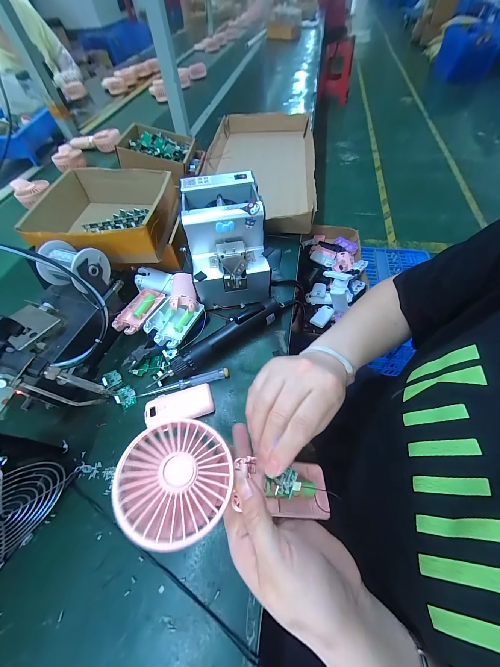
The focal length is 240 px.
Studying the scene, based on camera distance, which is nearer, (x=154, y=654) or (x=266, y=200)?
(x=154, y=654)

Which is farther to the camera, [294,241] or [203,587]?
[294,241]

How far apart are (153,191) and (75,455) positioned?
1.609 feet

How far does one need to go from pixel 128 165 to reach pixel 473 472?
78.7 centimetres

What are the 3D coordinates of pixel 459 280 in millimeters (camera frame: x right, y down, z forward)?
(214, -54, 249)

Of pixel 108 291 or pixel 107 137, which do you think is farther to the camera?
pixel 107 137

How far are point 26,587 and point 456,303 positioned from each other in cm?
54.0

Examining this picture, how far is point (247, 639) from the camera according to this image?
0.233 m

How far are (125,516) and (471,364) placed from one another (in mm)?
282

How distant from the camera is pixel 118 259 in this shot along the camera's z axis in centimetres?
40.6

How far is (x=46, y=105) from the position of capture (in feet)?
2.519

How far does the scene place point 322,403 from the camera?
193 millimetres

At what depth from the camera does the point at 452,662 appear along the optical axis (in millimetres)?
150

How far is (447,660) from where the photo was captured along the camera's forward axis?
0.152m

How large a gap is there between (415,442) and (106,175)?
2.091 feet

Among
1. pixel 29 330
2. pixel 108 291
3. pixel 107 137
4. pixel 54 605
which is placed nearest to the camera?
pixel 54 605

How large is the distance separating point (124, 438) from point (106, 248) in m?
0.286

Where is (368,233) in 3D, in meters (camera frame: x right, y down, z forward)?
(0.838, -0.703, 1.719)

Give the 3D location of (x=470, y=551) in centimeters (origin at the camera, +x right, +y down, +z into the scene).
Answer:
(14.2, 14.0, 15.7)

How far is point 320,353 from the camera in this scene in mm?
273

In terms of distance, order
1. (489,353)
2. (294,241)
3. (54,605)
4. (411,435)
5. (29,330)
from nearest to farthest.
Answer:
(489,353), (411,435), (54,605), (29,330), (294,241)

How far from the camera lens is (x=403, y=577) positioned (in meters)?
0.183

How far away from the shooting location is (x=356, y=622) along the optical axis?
0.513ft
